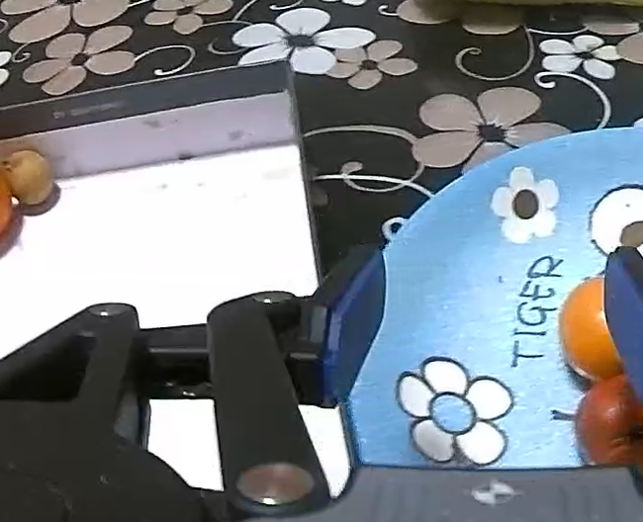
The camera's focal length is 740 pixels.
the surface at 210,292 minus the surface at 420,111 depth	-6.4 centimetres
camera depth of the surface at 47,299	28.5 centimetres
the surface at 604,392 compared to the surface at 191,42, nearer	The surface at 604,392
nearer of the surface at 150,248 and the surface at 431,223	The surface at 431,223
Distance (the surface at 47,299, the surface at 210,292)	6.9 centimetres
